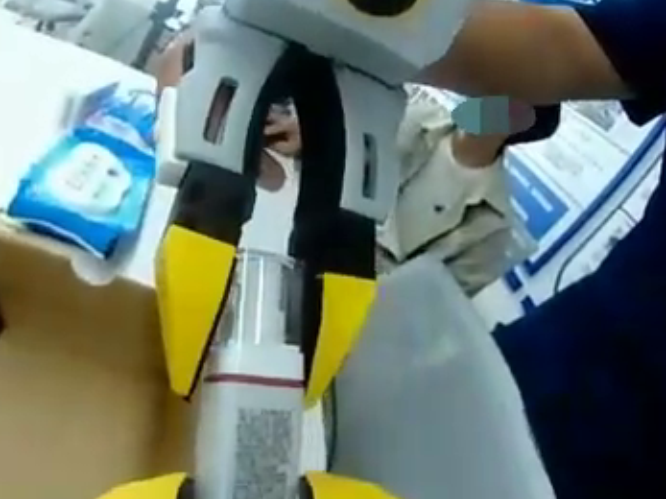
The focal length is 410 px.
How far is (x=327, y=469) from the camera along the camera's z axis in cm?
32.2

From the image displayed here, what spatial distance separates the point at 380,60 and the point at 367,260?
73 millimetres

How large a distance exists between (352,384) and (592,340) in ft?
0.80

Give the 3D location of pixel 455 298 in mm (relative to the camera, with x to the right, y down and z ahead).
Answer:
(129, 47, 407)

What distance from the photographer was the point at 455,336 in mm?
383

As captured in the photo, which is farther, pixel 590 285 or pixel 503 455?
pixel 590 285

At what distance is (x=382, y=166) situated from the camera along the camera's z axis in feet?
0.49

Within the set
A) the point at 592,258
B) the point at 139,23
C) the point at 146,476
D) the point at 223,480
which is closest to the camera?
the point at 223,480

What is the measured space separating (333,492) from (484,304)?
1470mm

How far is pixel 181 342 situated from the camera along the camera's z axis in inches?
4.06

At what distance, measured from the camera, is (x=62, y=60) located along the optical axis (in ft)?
1.82

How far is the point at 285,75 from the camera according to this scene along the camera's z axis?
143 mm

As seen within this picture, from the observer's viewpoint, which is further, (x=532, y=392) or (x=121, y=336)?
(x=532, y=392)

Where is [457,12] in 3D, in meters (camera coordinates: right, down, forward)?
(0.044, -0.077, 0.112)

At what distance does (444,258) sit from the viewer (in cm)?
94.2

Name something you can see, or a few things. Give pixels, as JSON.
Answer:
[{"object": "clear cap", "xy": [260, 302]}]

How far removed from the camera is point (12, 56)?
467mm
